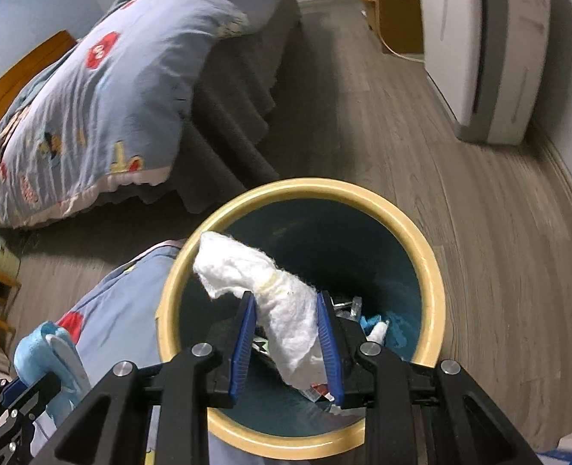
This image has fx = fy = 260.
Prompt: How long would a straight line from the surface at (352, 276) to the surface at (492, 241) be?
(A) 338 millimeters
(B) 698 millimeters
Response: A

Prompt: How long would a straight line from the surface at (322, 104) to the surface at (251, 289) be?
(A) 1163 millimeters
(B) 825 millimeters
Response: B

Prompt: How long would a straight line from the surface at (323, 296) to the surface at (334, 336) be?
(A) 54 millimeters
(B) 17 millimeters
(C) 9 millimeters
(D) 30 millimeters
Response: D

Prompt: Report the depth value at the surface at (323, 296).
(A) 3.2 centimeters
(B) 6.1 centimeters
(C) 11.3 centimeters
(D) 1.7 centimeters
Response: C

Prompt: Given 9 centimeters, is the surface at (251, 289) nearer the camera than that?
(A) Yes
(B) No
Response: B

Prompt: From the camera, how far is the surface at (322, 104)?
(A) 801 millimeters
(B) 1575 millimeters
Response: A

